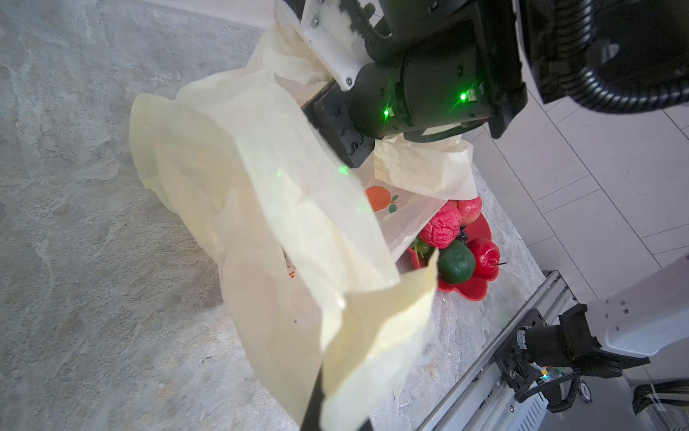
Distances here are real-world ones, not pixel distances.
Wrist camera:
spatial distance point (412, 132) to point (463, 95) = 0.053 metres
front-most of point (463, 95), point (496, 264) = point (463, 95)
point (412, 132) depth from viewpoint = 0.201 metres
